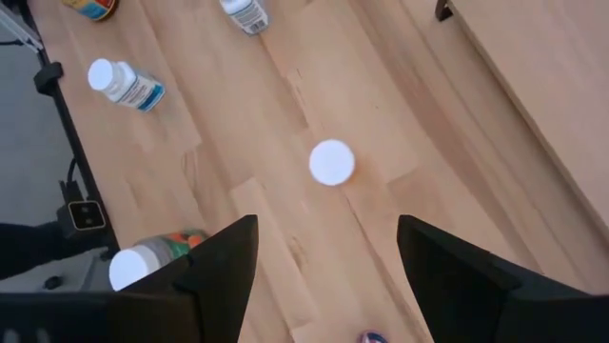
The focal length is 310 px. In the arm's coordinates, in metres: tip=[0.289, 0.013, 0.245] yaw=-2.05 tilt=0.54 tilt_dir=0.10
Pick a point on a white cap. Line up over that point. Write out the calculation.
White cap: pixel (134, 263)
Going straight down, the gripper lands at: (381, 208)
Gap right in the picture ~ -0.230 m
Gap up in the picture ~ -0.053 m
Picture right, in the arm's axes = (cos(yaw), sin(yaw)) = (cos(-2.05), sin(-2.05)) = (-0.461, -0.887)
Picture up, in the arm's axes = (-sin(yaw), cos(yaw)) = (0.887, -0.461)
Move = gap right * picture right + gap up * picture up = -0.230 * (-0.461, -0.887) + (-0.053) * (0.887, -0.461) = (0.059, 0.228) m
New position = tip + move = (0.289, 0.013) + (0.059, 0.228) = (0.348, 0.241) m
Length of the move = sqrt(0.059**2 + 0.228**2) = 0.236 m
Lined up before the move (within 0.02 m)? 0.236 >= 0.02, so no
